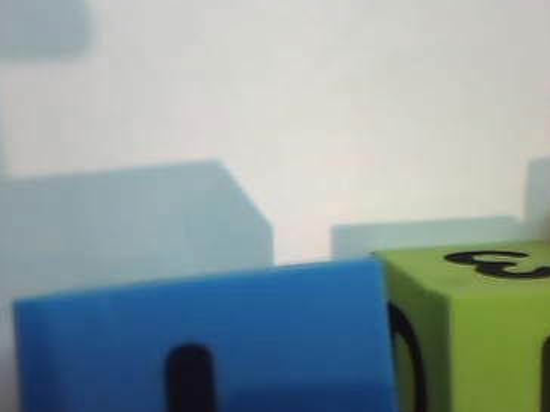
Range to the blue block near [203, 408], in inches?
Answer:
Roughly 3.6 inches.
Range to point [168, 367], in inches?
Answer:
Roughly 3.6 inches.
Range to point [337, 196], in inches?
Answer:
Roughly 6.8 inches.
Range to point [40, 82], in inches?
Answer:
Roughly 6.3 inches.
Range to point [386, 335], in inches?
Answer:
Roughly 3.8 inches.
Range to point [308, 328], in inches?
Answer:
Roughly 3.7 inches.
